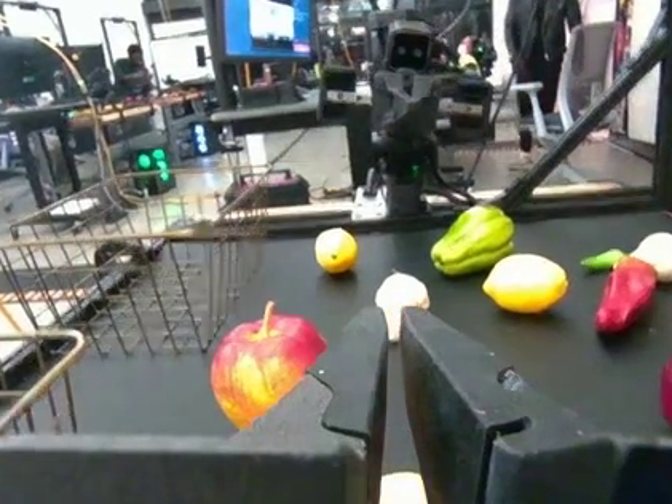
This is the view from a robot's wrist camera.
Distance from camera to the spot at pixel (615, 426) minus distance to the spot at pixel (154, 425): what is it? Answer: -5.3 cm
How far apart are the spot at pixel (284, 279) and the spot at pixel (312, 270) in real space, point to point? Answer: 3.5 cm
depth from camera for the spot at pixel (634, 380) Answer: 35.7 cm
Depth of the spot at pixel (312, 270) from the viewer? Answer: 59.9 cm
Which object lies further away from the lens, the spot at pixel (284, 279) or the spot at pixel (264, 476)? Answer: the spot at pixel (284, 279)
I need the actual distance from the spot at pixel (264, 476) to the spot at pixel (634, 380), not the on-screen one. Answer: 39.4 cm
